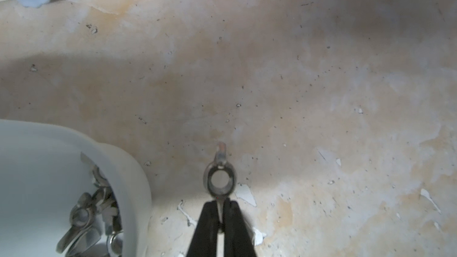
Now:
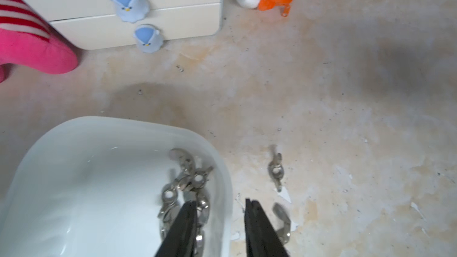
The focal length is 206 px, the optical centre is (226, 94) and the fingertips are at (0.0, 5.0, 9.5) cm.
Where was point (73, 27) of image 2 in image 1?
out of view
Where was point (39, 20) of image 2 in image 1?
out of view
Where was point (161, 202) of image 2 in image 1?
[70, 226]
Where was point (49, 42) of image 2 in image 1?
out of view
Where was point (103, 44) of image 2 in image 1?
out of view
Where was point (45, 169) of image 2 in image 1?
out of view
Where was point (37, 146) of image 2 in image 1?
out of view
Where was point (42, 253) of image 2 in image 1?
out of view
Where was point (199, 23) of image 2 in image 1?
out of view
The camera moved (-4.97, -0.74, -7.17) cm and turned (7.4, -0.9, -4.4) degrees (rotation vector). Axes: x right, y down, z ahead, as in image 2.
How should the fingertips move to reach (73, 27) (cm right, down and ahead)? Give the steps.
In image 1: out of view, so can't triangulate
Depth: about 20.9 cm
Right of the camera: about -15.5 cm
Down from the camera: about -6.4 cm
From the fingertips = (right, down, depth) - fingertips = (-15.5, -6.4, 20.9) - (0.0, 5.0, 9.5) = (-15.5, -11.4, 11.4) cm
Would the fingertips close on that exact spot? no
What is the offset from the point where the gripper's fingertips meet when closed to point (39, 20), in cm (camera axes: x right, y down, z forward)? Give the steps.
In image 1: out of view, so can't triangulate
Depth: about 20.7 cm
Right of the camera: about -18.9 cm
Down from the camera: about -7.0 cm
From the fingertips = (right, down, depth) - fingertips = (-18.9, -7.0, 20.7) - (0.0, 5.0, 9.5) = (-18.9, -12.0, 11.2) cm
Would the fingertips close on that exact spot? no
